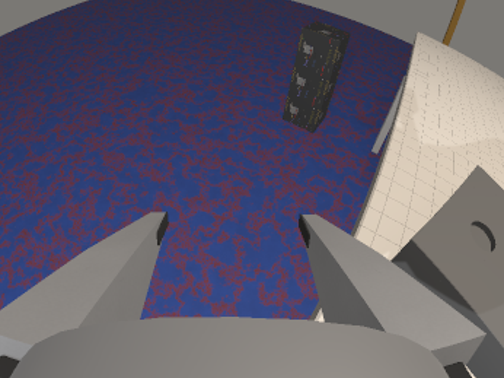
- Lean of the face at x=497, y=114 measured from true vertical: 90°
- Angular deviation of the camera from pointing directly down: 42°
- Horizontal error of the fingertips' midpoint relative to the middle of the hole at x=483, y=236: 19 cm
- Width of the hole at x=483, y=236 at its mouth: 3 cm
